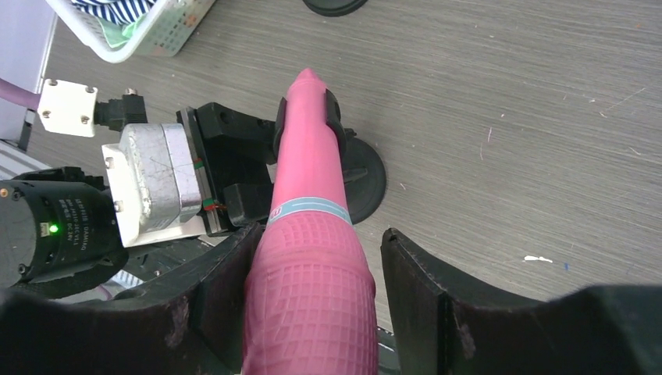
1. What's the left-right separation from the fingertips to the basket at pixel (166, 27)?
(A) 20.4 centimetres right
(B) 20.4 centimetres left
B
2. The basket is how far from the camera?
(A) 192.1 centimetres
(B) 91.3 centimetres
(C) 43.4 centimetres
C
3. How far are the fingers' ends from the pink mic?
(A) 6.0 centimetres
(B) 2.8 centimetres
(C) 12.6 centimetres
A
